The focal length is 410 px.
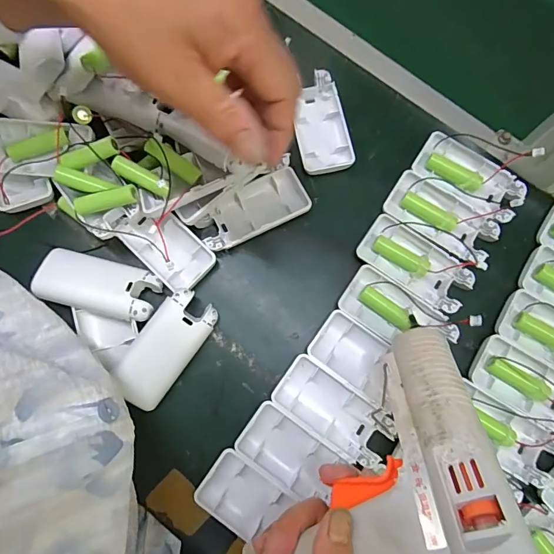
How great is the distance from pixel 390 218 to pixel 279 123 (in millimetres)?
159

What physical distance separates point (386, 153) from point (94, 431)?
0.317 metres

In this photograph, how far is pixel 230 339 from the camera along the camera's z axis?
0.340 metres

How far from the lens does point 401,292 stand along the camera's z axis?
13.36 inches

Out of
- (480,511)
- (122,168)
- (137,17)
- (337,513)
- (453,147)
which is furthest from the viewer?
(453,147)

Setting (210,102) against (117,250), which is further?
(117,250)

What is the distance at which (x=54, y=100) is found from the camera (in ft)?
1.141

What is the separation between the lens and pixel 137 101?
1.127 feet

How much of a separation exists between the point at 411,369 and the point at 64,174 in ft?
0.963

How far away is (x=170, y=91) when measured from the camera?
200mm

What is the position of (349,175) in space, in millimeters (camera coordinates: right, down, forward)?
(66, -92, 370)

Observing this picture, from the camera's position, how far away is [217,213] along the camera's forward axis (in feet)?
1.173

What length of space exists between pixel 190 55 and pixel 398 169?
0.224m

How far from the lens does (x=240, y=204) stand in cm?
35.9

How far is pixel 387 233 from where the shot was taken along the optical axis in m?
0.351

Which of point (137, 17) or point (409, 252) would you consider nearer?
point (137, 17)

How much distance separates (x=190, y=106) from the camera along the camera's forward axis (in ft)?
0.667

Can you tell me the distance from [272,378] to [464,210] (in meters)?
0.217

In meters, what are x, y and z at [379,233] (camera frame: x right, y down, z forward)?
(0.087, -0.037, 0.349)

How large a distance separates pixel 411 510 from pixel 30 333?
0.238 metres

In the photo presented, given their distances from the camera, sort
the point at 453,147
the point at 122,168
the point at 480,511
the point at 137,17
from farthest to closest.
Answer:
the point at 453,147 → the point at 122,168 → the point at 480,511 → the point at 137,17

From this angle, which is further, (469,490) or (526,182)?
(526,182)

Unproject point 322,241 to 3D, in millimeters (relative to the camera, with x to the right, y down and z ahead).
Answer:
(39, -31, 352)
